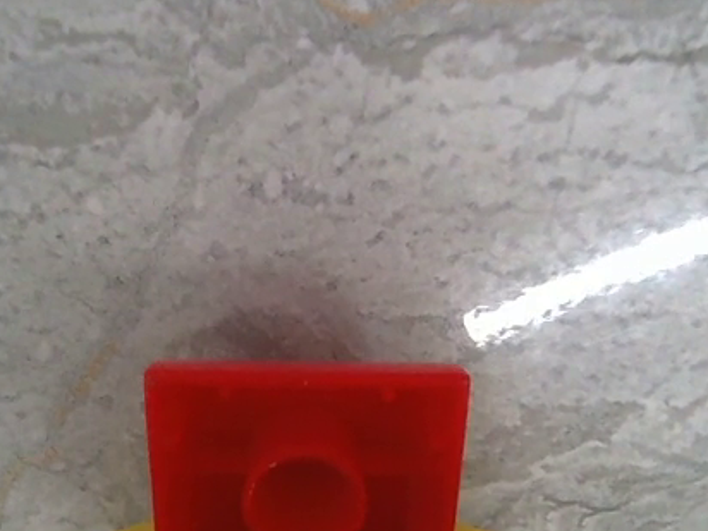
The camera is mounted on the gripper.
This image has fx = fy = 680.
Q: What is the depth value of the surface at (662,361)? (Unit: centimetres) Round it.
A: roughly 10 centimetres
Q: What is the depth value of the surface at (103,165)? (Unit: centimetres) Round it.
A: roughly 8 centimetres
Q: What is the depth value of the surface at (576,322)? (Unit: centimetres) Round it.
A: roughly 9 centimetres
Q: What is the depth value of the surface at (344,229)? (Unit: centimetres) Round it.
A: roughly 9 centimetres
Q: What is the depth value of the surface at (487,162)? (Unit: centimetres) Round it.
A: roughly 9 centimetres
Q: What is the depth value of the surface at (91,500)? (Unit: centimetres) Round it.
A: roughly 9 centimetres
